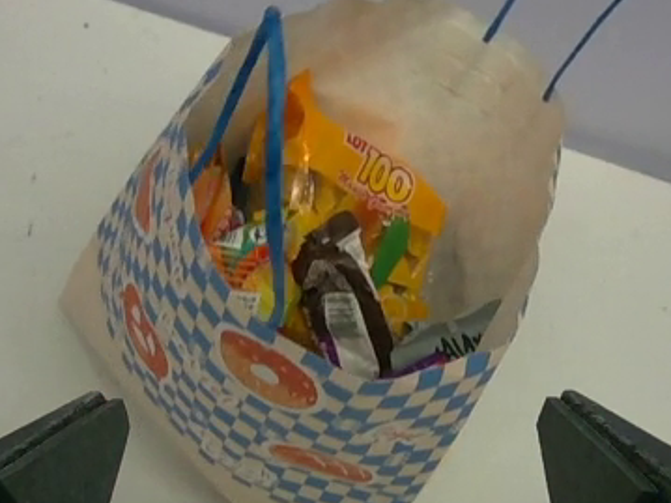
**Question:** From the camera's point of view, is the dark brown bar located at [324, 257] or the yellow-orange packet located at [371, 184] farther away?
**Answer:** yellow-orange packet

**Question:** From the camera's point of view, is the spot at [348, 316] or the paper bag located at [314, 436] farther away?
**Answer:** spot at [348, 316]

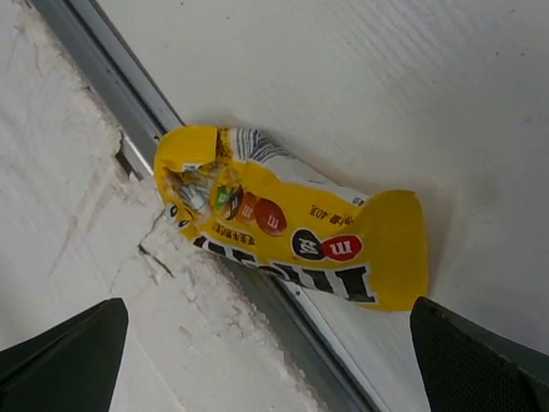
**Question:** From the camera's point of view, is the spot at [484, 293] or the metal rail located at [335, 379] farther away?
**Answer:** metal rail located at [335, 379]

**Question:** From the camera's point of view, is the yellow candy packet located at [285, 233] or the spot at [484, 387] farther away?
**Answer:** yellow candy packet located at [285, 233]

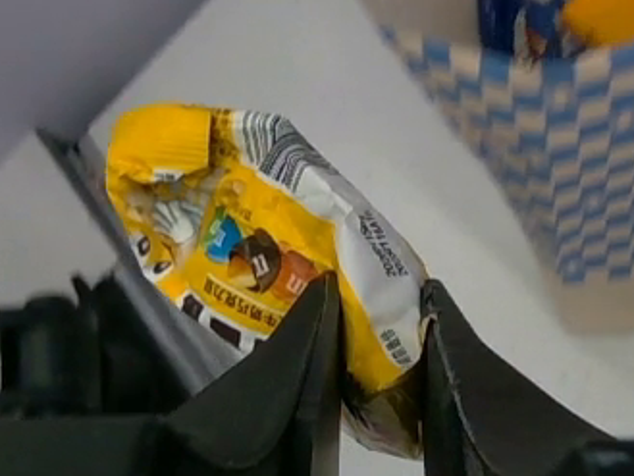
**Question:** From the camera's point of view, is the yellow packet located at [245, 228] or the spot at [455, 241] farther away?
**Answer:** spot at [455, 241]

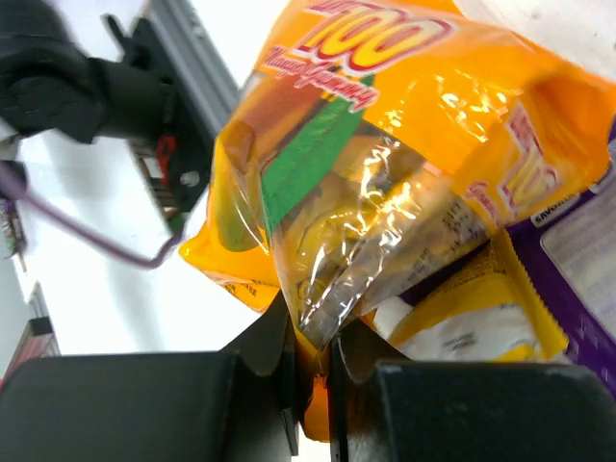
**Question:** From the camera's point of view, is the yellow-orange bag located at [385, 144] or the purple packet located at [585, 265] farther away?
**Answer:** purple packet

